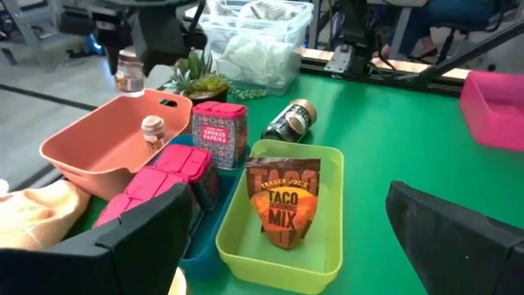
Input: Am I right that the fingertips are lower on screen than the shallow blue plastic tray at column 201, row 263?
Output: No.
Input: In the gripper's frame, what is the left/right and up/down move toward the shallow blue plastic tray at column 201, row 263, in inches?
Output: To center the shallow blue plastic tray at column 201, row 263 on the tool axis, the gripper moves 2.9 in to the left and 5.6 in down.
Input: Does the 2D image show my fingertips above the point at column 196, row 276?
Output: Yes.
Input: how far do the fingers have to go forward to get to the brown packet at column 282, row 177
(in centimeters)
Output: Around 15.7 cm to go.
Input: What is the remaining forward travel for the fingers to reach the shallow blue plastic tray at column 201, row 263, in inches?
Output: I'd say 4.4 in.
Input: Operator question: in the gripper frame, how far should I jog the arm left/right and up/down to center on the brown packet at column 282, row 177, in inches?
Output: The alignment correction needed for the brown packet at column 282, row 177 in gripper coordinates is 0.3 in to the right and 2.6 in down.
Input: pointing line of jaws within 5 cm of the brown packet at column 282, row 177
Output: No
